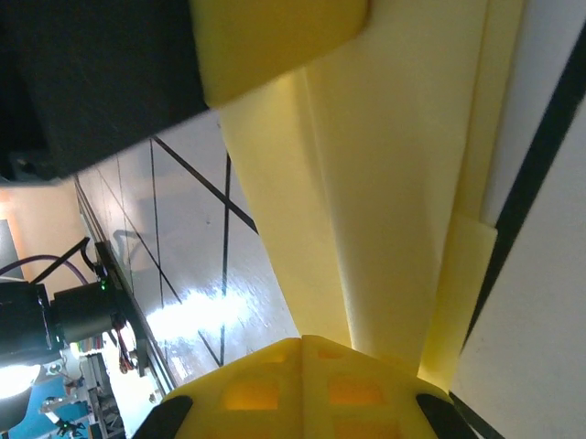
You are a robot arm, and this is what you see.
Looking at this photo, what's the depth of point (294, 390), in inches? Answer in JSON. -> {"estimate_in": 2.6}
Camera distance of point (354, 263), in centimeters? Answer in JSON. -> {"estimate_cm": 9.1}
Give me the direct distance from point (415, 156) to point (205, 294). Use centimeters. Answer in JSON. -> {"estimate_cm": 15.0}
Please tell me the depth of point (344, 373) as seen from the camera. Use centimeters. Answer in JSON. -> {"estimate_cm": 7.1}
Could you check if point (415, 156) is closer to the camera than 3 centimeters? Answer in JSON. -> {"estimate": false}
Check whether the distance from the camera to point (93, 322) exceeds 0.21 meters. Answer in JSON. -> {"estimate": true}
